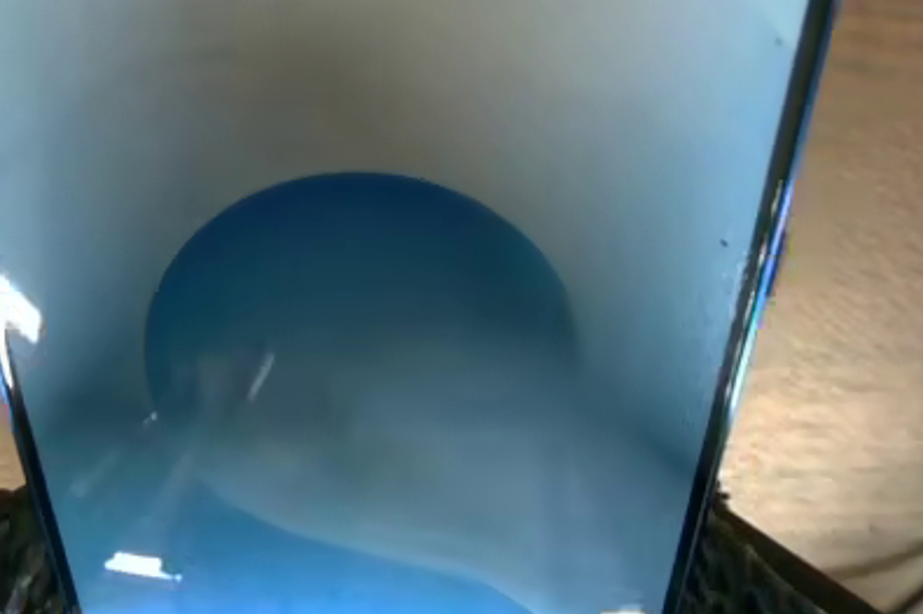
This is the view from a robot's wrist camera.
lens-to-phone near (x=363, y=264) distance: 8 centimetres.
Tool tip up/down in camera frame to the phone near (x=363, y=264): Up.
